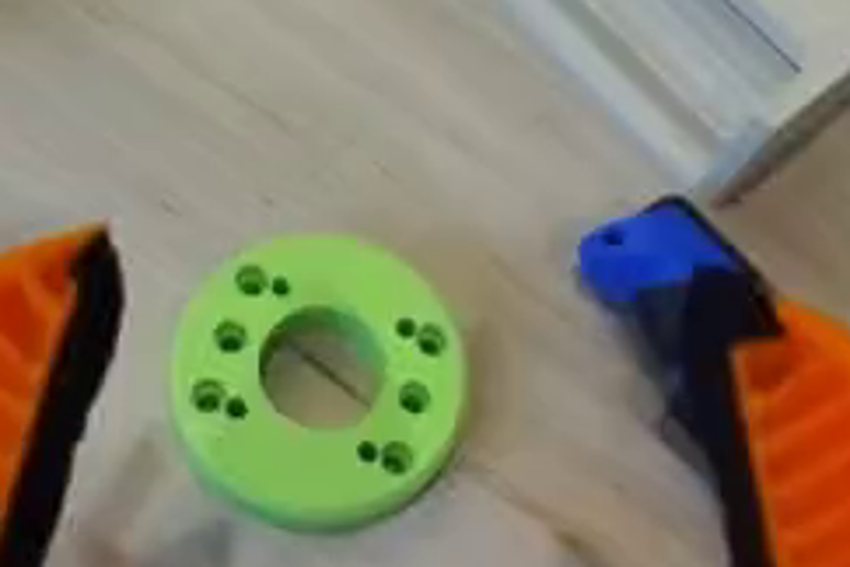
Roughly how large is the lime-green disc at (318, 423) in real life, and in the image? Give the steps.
Actual span ≈ 8.7 cm
Edges: (318, 239), (318, 530)
Span in pixels = 530 − 239 = 291 px
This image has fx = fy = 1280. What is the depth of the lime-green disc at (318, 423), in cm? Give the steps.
Distance = focal length × actual span ÷ span in pixels = 1280 × 8.7 ÷ 291 = 38.3 cm
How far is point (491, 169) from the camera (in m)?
0.435
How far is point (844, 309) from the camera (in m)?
0.430
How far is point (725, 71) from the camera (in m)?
0.427
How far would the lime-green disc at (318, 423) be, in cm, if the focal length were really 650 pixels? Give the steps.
Distance = focal length × actual span ÷ span in pixels = 650 × 8.7 ÷ 291 = 19.4 cm
